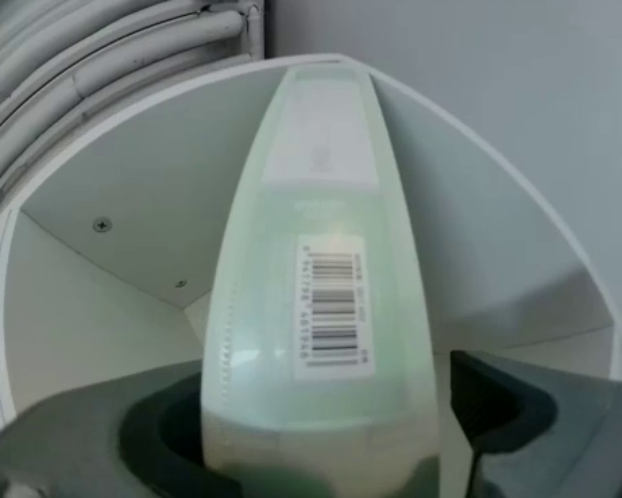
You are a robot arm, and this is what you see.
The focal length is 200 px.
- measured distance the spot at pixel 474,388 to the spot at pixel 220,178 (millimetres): 220
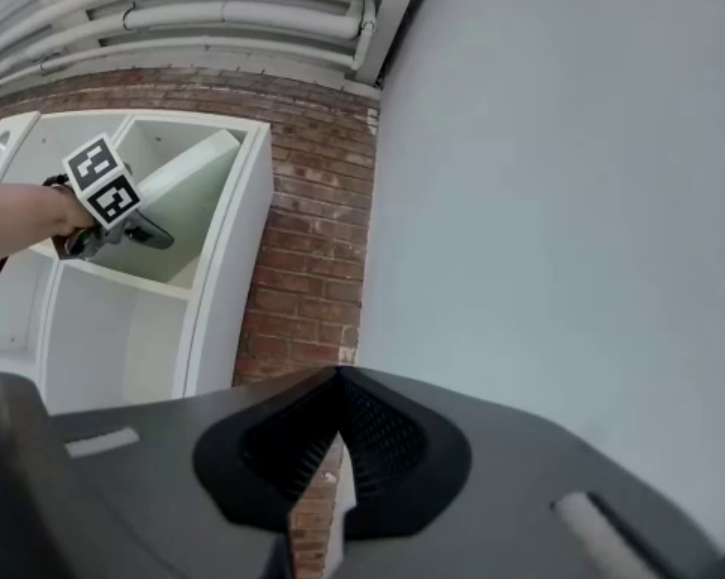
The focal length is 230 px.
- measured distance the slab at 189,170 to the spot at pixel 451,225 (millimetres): 424
